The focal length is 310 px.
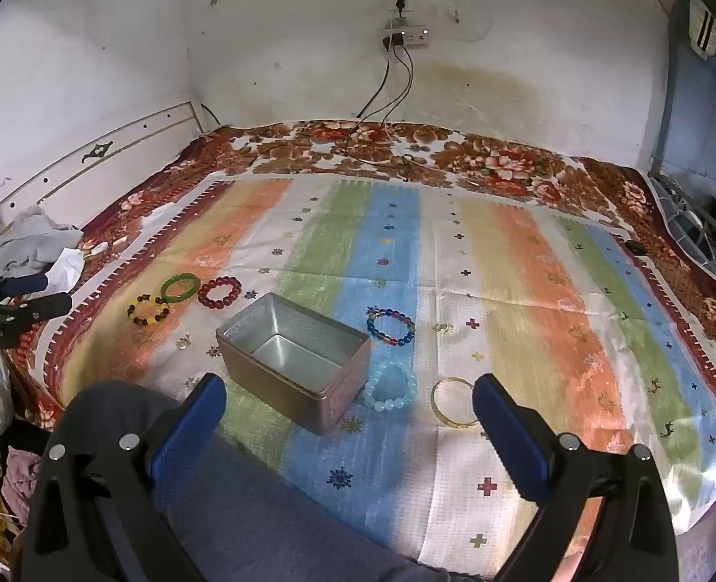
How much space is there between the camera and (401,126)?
1.03 meters

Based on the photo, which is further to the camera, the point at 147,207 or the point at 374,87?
the point at 374,87

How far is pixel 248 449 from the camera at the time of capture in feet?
0.87

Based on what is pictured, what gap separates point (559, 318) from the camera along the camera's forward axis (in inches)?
16.36

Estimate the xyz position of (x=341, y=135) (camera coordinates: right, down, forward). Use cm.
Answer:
(-6.0, -59.6, 106.2)

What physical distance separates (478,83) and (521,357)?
3.398 feet

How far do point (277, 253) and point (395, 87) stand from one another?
2.908ft

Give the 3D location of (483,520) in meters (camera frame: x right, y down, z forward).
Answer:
(0.122, 0.218, 0.210)

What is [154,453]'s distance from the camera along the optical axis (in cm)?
6.0

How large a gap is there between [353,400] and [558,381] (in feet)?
0.88

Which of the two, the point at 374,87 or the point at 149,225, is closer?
the point at 149,225

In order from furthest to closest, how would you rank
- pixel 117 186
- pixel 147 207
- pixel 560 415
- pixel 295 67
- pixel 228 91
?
1. pixel 228 91
2. pixel 295 67
3. pixel 117 186
4. pixel 147 207
5. pixel 560 415

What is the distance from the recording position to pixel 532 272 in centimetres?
50.4

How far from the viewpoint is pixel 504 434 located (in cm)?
8.3

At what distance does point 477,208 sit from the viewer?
0.69 meters

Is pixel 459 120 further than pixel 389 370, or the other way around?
pixel 459 120

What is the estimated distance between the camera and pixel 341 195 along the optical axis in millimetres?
716

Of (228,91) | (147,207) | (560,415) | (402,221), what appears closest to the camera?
(560,415)

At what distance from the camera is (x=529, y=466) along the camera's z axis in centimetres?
6.5

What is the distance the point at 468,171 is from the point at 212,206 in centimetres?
77.5

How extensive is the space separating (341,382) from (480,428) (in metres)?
0.16

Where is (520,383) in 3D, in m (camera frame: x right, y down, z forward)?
(0.204, 0.114, 0.329)

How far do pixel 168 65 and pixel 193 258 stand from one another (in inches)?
45.38
